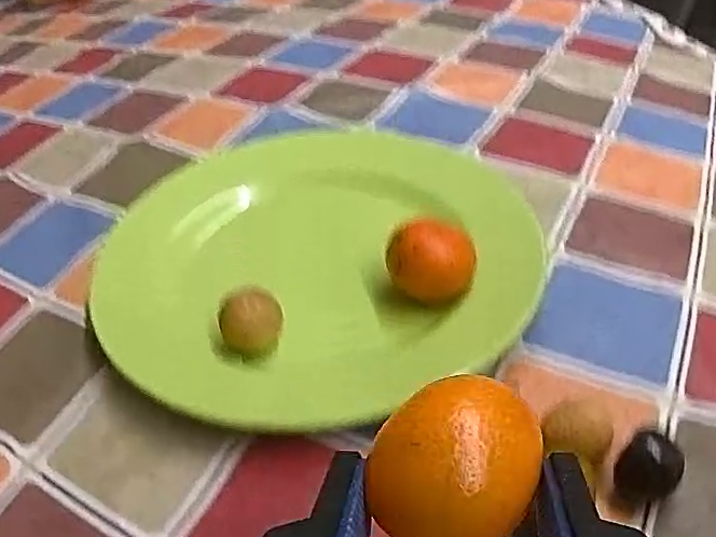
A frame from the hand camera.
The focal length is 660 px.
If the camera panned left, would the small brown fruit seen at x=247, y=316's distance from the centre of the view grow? no
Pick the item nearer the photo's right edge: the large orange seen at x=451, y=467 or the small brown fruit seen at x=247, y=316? the large orange
